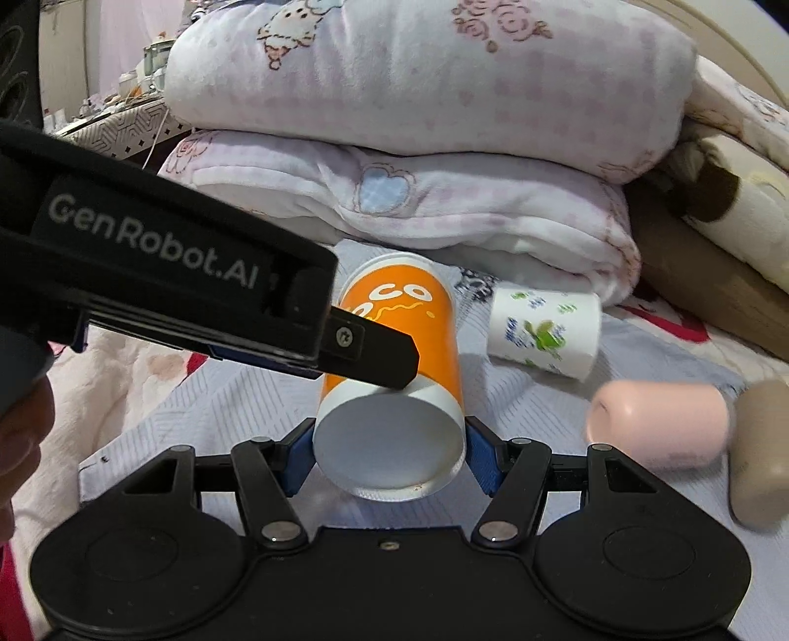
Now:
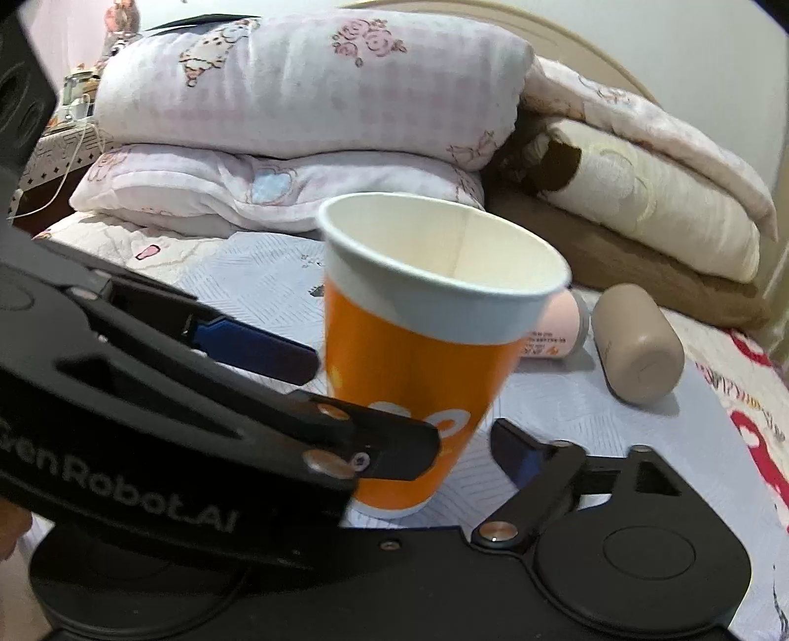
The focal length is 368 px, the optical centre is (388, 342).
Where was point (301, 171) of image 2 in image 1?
[421, 176]
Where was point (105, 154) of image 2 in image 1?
[184, 140]
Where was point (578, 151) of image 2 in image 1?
[736, 179]
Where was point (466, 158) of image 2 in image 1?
[617, 175]
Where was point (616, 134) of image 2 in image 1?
[771, 160]
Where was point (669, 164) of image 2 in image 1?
out of view
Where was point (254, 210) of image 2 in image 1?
[364, 221]
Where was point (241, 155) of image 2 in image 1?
[345, 146]
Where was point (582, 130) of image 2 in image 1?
[739, 152]
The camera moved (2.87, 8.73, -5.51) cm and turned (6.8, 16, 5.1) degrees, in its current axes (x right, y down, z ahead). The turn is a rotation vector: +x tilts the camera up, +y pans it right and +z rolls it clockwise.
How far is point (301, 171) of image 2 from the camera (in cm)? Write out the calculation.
Match in image 1: (421, 176)
Lens distortion: too large to triangulate
Depth by eye ≈ 40.5 cm
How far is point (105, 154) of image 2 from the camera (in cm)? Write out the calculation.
Match in image 1: (184, 140)
Lens distortion: too large to triangulate
Depth by eye ≈ 39.3 cm
